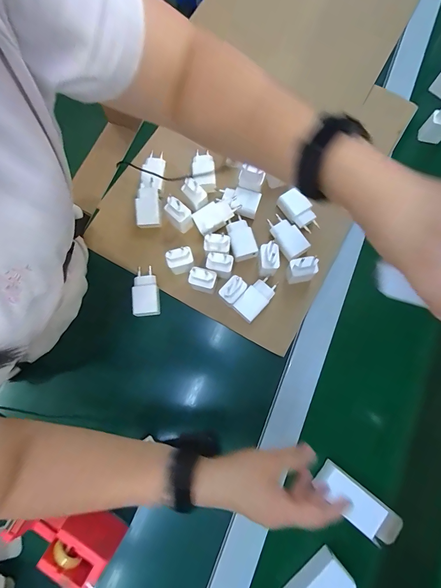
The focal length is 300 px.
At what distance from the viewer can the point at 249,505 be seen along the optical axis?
0.882ft

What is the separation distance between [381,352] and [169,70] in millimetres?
536

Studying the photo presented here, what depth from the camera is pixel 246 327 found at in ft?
1.568

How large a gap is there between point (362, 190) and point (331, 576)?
0.489 metres

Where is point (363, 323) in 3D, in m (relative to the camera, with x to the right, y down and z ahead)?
(0.265, 0.055, 0.550)

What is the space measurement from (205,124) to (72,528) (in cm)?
48.0

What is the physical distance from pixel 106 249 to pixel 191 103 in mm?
308

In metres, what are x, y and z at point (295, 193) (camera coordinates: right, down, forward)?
(0.121, -0.164, 0.482)

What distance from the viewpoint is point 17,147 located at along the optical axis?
0.191 metres

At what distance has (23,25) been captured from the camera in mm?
164

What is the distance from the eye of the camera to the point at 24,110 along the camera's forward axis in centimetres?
18.9

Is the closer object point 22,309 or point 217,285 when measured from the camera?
point 22,309

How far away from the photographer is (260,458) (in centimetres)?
29.1

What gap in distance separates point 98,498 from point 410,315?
511mm

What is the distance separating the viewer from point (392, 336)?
52.5cm

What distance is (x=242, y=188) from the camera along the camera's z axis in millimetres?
492

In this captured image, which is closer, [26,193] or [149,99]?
[26,193]

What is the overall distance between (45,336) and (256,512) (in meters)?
0.328

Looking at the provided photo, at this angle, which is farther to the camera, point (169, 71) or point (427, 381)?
point (427, 381)

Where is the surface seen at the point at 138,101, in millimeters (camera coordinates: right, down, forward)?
(-80, -186, 286)

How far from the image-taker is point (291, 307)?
19.10 inches

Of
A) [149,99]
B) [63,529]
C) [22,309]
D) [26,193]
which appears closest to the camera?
[26,193]

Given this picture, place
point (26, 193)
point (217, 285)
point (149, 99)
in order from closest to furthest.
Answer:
point (26, 193) < point (149, 99) < point (217, 285)
